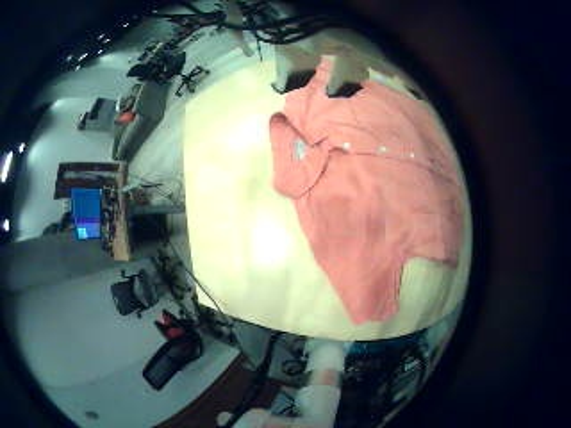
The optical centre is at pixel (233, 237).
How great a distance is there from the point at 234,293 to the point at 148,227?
2.081 meters

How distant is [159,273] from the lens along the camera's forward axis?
205.3cm

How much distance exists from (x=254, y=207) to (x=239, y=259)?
0.129 meters

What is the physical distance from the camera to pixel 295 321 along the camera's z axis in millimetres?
261

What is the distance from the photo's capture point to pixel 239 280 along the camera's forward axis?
0.333 metres

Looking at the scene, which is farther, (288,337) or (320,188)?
(288,337)

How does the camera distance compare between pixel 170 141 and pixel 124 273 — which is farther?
pixel 170 141

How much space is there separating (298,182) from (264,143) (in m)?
0.120

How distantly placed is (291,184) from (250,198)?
0.094 m

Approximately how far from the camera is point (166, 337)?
896mm

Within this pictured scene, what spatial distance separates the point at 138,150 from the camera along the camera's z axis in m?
2.544

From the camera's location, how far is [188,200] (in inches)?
15.89

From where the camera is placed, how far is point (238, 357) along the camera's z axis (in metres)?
1.182

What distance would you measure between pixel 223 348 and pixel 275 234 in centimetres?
178.8

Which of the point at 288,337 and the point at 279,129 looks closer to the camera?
the point at 279,129

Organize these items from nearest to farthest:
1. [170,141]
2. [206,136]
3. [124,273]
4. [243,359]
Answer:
[206,136] < [243,359] < [124,273] < [170,141]

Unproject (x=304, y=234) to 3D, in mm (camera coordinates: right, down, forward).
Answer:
(132, -5, 232)

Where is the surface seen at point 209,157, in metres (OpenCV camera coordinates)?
(-0.066, -0.221, 0.333)

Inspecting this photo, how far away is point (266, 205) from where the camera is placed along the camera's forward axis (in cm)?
26.7

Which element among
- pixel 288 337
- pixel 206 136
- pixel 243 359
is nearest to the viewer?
pixel 206 136

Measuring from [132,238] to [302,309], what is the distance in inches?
89.43

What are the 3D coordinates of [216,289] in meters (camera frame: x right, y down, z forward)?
(-0.051, 0.159, 0.386)

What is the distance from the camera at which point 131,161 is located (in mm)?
2900
